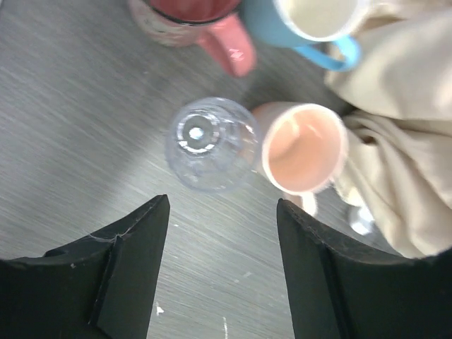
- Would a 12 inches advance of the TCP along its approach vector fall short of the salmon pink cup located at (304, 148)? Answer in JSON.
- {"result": false}
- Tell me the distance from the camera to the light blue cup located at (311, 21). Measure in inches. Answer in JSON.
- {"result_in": 9.9}
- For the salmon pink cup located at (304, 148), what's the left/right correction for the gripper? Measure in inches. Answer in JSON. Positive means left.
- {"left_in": -3.7}
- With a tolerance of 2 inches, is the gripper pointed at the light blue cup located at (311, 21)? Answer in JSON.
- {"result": false}
